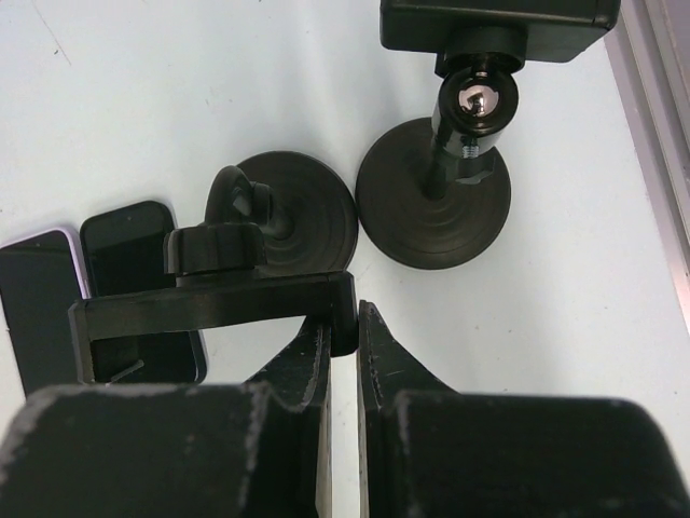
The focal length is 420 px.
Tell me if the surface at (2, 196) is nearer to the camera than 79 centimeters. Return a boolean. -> true
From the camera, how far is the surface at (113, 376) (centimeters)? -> 12.1 centimeters
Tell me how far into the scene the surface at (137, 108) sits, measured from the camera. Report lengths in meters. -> 0.344 meters
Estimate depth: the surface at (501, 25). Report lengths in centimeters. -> 13.0 centimeters
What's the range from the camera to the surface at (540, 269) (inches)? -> 12.2 inches
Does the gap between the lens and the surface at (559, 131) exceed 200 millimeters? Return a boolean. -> true
